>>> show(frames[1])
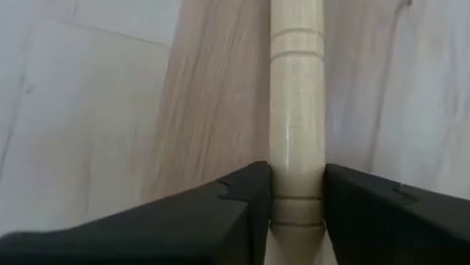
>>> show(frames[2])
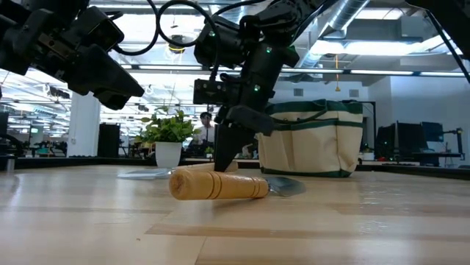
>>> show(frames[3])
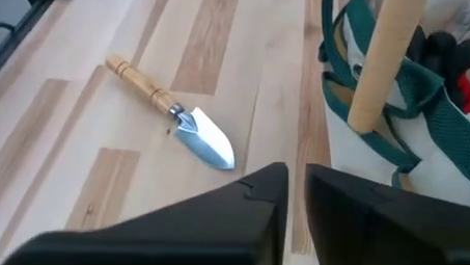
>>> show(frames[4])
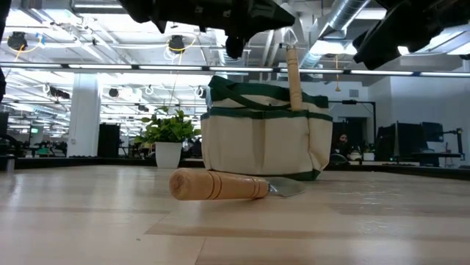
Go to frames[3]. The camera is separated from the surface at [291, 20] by 0.409 m.
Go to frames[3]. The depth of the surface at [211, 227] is 0.044 m.
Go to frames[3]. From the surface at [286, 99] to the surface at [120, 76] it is 0.166 m.
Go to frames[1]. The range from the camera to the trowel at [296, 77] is 0.097 m.
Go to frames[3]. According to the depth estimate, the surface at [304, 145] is 0.309 m from the camera.
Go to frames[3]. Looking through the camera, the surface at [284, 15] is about 0.416 m away.
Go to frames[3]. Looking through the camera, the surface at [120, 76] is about 0.344 m away.
